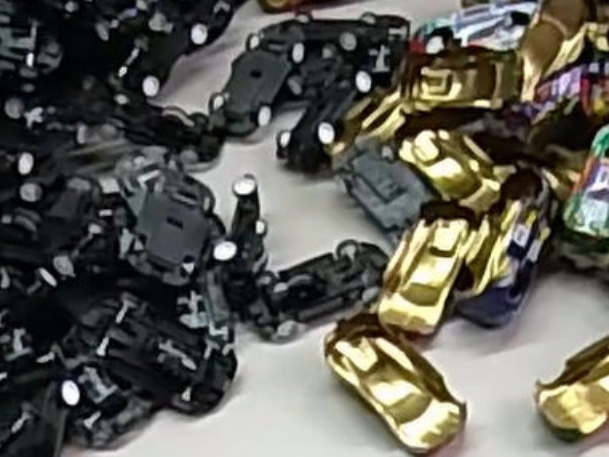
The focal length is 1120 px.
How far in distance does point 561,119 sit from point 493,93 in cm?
3.3

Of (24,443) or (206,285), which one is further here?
(206,285)

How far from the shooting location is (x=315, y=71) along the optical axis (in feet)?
1.822

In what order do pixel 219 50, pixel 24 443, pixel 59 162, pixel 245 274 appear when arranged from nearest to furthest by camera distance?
1. pixel 24 443
2. pixel 245 274
3. pixel 59 162
4. pixel 219 50

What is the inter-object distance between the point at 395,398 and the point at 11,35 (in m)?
0.263

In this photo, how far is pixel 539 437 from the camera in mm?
420

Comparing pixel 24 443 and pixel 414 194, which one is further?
pixel 414 194

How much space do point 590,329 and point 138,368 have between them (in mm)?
183

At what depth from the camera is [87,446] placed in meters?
0.444

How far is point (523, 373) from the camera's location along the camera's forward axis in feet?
1.444

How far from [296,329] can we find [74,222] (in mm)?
110

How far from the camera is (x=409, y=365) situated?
444 mm

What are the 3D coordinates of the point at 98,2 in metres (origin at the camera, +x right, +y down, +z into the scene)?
(-0.101, -0.111, 0.566)

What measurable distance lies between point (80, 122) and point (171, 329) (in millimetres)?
132

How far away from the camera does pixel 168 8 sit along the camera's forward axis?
59.5 cm

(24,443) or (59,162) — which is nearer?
(24,443)

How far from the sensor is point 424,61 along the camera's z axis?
53.4 centimetres

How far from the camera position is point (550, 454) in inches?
16.40

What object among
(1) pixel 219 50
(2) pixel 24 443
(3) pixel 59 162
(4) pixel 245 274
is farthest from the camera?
(1) pixel 219 50

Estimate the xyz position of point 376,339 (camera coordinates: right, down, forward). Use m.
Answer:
(0.029, 0.045, 0.449)

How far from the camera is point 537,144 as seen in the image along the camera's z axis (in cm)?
50.7

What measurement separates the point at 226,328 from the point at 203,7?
0.207 metres

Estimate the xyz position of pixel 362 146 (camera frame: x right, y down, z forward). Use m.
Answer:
(0.026, -0.038, 0.514)
